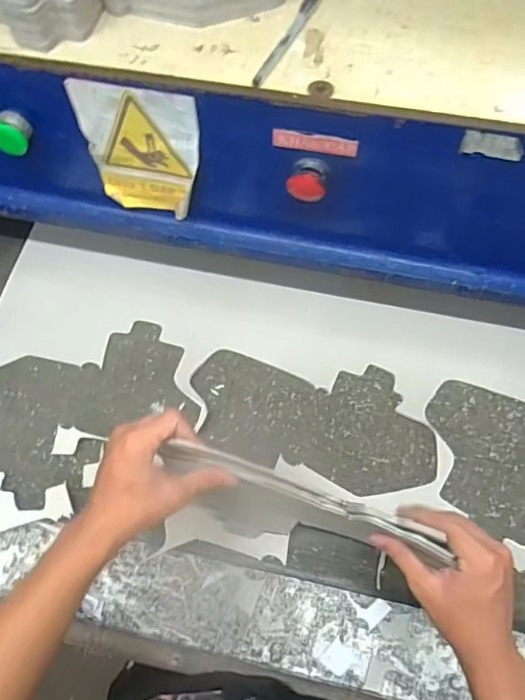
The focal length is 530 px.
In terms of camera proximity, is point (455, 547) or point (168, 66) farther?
point (168, 66)

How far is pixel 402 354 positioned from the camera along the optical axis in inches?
27.16

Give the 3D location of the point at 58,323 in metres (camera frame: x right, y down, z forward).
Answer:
(-0.280, -0.036, 0.724)

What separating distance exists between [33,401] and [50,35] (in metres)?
0.423

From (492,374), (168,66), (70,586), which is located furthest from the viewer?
(492,374)

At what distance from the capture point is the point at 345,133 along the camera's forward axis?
477mm

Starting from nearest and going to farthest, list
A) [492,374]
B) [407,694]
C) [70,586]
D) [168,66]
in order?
[70,586] → [168,66] → [407,694] → [492,374]

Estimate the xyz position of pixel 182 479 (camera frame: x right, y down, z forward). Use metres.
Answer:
(-0.069, 0.112, 0.455)

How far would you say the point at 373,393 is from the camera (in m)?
0.676

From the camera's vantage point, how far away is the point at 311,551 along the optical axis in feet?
1.980

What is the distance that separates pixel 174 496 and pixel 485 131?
16.12 inches

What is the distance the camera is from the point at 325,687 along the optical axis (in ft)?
1.820

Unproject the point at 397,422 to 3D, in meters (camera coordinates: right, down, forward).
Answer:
(0.169, 0.091, 0.660)

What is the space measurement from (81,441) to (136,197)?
0.304 m

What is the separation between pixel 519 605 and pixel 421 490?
154mm

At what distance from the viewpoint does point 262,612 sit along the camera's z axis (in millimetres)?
598

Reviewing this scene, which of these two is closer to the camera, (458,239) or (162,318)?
(458,239)

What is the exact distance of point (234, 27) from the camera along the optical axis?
519 millimetres

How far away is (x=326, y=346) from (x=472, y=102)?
33.5 centimetres

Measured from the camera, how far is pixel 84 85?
1.618ft

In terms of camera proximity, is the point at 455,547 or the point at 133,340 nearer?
the point at 455,547

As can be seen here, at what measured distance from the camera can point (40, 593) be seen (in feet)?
1.296

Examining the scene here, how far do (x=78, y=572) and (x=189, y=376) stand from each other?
0.314 metres
